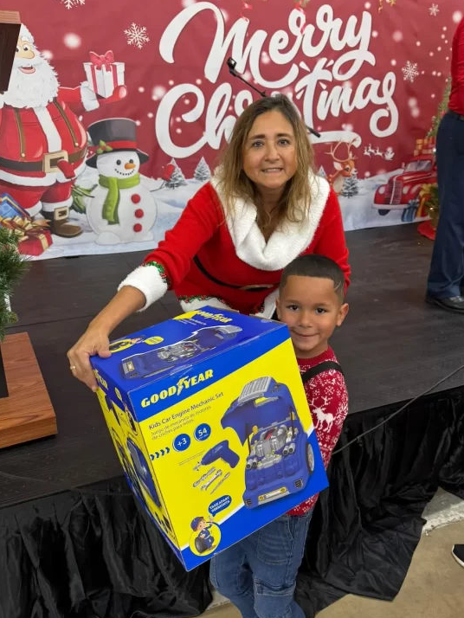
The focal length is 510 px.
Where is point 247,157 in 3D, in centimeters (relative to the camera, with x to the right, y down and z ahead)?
(4, -37, 122)

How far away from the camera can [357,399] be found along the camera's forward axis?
5.34ft

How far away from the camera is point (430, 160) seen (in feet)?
12.1

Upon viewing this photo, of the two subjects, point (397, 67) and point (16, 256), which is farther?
point (397, 67)

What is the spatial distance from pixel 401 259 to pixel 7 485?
250 cm

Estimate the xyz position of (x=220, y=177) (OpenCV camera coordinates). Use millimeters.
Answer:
(-30, -344, 1315)

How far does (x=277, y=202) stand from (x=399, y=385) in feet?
2.62

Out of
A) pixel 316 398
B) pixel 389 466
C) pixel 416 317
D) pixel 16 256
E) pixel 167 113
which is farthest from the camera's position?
pixel 167 113

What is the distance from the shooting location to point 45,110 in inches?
104

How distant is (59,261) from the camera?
113 inches

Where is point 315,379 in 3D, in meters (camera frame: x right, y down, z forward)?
(0.16, 0.13, 0.95)

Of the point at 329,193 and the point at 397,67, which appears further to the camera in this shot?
the point at 397,67

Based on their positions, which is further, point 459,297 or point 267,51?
point 267,51

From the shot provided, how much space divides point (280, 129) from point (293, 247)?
300 mm

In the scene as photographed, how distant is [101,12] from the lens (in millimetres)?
2573

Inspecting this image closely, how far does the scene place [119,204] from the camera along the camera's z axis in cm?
297

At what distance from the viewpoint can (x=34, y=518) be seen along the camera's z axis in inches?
47.9

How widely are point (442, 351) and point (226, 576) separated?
4.13 ft

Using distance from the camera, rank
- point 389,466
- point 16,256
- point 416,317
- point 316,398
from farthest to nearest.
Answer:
point 416,317 > point 389,466 > point 16,256 > point 316,398

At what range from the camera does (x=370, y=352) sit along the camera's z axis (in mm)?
1951

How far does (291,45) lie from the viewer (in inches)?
118

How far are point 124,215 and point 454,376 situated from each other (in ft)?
6.69

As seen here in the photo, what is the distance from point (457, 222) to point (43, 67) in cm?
216
